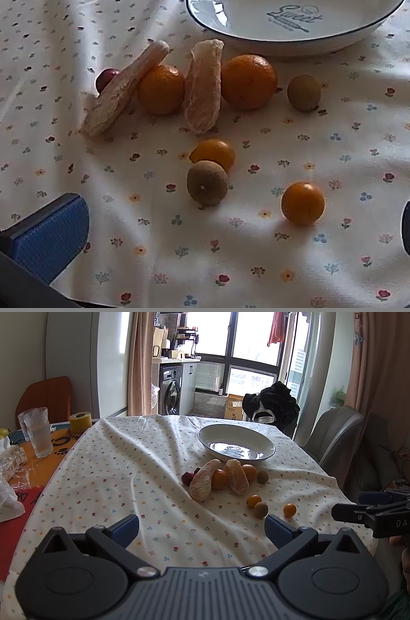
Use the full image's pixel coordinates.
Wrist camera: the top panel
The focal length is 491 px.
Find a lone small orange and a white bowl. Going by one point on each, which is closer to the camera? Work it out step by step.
Lone small orange: at (303, 202), depth ≈ 27.2 cm
White bowl: at (295, 5), depth ≈ 48.5 cm
Depths: 27.2 < 48.5
Answer: lone small orange
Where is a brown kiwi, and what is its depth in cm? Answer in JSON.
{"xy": [304, 92], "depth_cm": 35.5}
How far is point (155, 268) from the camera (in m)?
0.26
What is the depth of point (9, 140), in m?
0.38
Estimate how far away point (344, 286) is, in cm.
23.9
